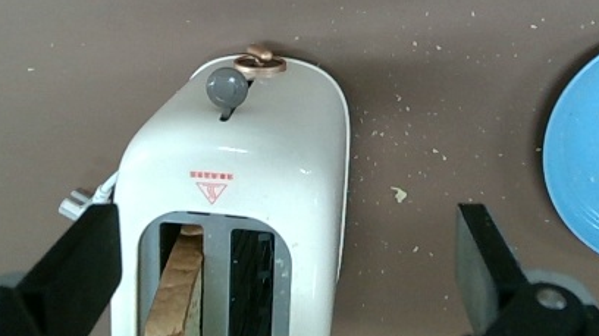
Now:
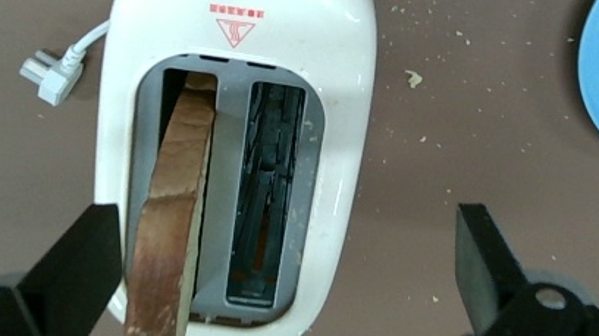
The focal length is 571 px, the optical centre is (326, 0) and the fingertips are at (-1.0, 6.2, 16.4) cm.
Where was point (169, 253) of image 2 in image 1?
out of view
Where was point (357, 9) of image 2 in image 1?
[309, 163]
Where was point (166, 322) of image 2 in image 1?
out of view
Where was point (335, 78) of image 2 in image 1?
[295, 224]
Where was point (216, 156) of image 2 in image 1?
[207, 293]
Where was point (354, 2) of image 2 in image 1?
[307, 157]
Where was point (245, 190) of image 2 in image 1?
[242, 315]
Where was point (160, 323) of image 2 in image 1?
out of view
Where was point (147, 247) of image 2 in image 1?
out of view
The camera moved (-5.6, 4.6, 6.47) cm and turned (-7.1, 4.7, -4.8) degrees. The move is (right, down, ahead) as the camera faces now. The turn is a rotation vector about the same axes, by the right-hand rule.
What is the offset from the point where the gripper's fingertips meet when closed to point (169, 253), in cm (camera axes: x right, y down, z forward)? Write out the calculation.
Same point in image 1: out of view, so can't triangulate
Depth by eye: about 20.8 cm
Right of the camera = (x - centre x) * depth / focal length = (169 - 326) * 20.8 / 571 = -5.7 cm
Down from the camera = (y - centre y) * depth / focal length = (253 - 0) * 20.8 / 571 = 9.2 cm
From the fingertips = (right, down, depth) - fingertips = (-5.7, 9.2, 20.8) - (-1.0, 6.2, 16.4) = (-4.7, 3.0, 4.4) cm
Between the fingers? no
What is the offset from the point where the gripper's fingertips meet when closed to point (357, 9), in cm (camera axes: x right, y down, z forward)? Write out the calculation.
Same point in image 1: (309, 163)
Lens distortion: small
Without the rotation = (309, 163) rotated by (7.1, -4.7, 4.8) degrees = (253, 86)
Parallax in x = 253 - 357 = -104 px
Pixels from centre = 253 - 326 = -73 px
Depth = (focal length * move right - pixels from centre * move ahead) / parallax = (571 * (-5.6) - (-73) * 6.47) / (-104) = (-3197.6 - (-472.31)) / (-104) = -2725.29 / (-104) = 26.2 cm
Right of the camera = (x - centre x) * depth / focal length = (357 - 326) * 26.2 / 571 = 1.4 cm
Down from the camera = (y - centre y) * depth / focal length = (9 - 0) * 26.2 / 571 = 0.4 cm
From the fingertips = (right, down, depth) - fingertips = (1.4, 0.4, 26.2) - (-1.0, 6.2, 16.4) = (2.4, -5.8, 9.8) cm
Between the fingers? no
